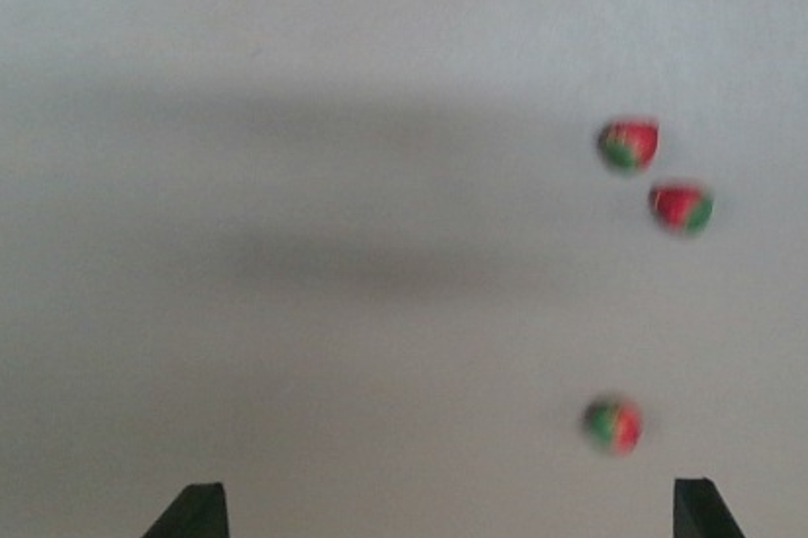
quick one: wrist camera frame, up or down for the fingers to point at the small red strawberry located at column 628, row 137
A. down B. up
B
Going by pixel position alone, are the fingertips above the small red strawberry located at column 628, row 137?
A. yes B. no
B
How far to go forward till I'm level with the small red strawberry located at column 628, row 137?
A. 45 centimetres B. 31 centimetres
B
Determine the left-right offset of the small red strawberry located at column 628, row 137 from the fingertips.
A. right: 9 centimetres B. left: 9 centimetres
A
